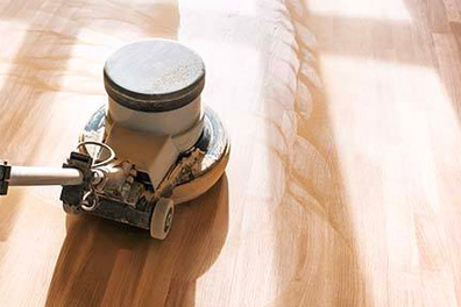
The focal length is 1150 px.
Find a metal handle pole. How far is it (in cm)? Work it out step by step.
Position in the image: (44, 176)
Edge pixels: (11, 176), (83, 178)
Apparent size = √((83 − 11)² + (178 − 176)²) = 72 px
Actual size ≈ 15.7 cm
Depth = focal length × actual size / apparent size = 1150 × 15.7 / 72 = 250.8 cm
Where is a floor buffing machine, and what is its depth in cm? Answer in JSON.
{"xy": [108, 155], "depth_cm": 299.3}
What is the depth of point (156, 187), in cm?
299.8
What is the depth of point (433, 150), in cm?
341.9
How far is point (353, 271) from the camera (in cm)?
300.7
